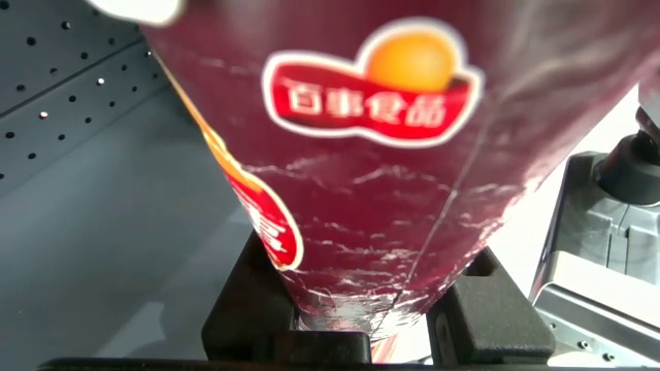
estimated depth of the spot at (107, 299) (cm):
23.5
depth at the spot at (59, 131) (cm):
27.8
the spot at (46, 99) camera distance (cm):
26.1
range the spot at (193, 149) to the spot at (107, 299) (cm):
14.2
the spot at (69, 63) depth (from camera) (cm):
26.3
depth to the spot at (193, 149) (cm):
31.4
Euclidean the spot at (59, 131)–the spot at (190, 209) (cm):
12.9
